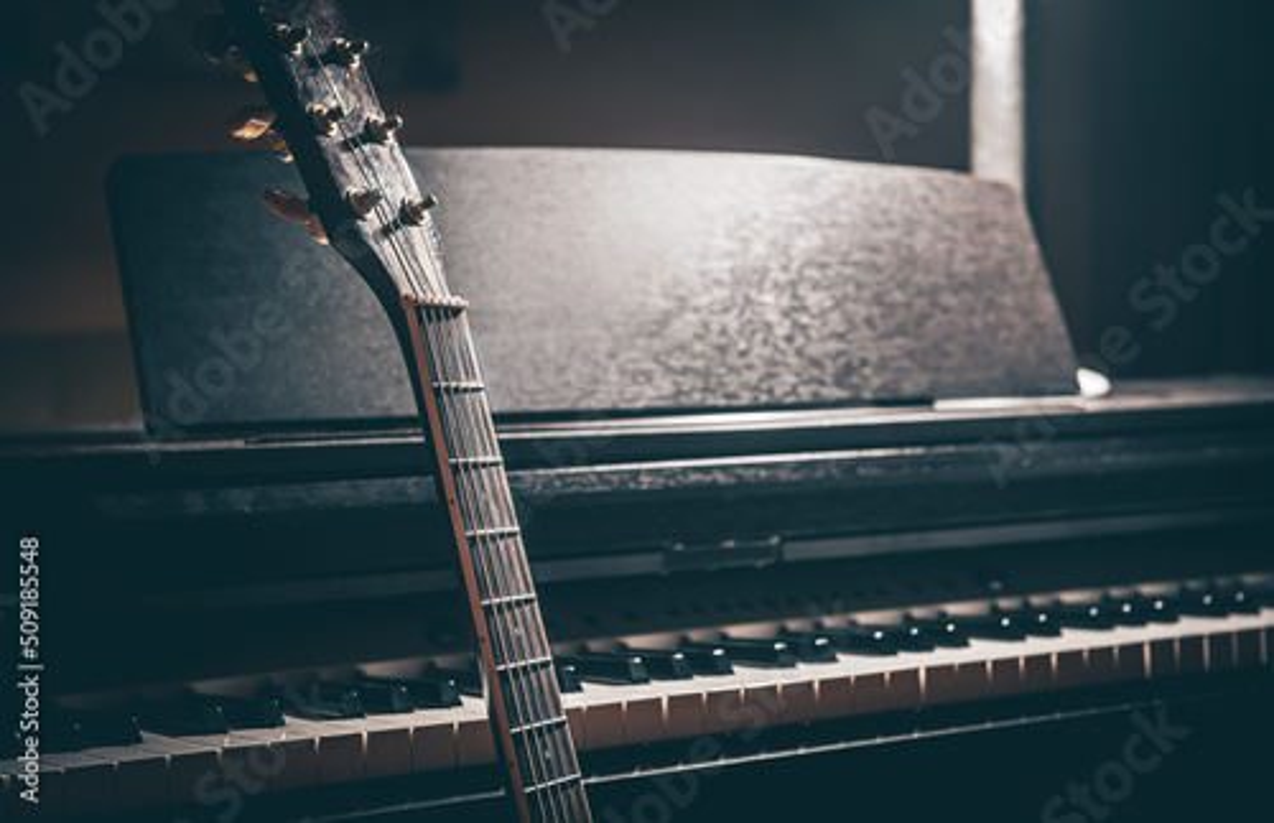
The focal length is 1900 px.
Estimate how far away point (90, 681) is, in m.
0.838
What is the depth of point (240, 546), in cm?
87.8
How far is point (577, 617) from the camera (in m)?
0.939
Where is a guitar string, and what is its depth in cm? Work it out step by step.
Location: (513, 572)
Endpoints: (457, 317), (574, 801)
Span in pixels = √((574 - 457)² + (801 - 317)²) = 498 px
Physical span ≈ 21.8 cm
Distance = focal length · physical span / span in pixels = 1900 · 21.8 / 498 = 83.2 cm
